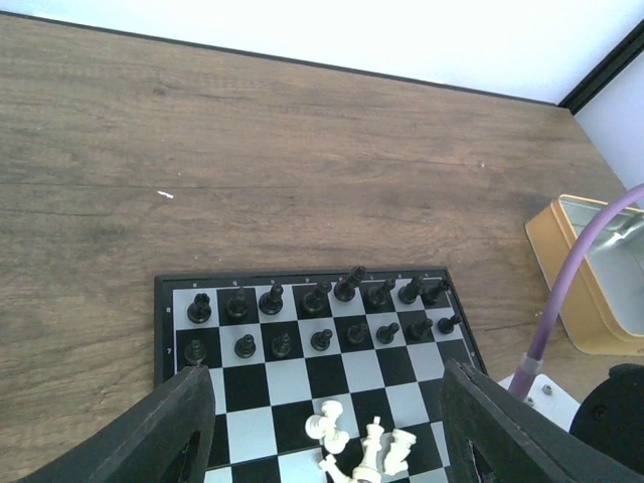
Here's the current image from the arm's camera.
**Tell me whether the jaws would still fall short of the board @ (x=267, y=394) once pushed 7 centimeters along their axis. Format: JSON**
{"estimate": true}

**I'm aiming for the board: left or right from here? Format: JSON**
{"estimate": "left"}

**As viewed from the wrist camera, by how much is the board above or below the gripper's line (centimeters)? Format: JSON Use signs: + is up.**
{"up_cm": -14.9}

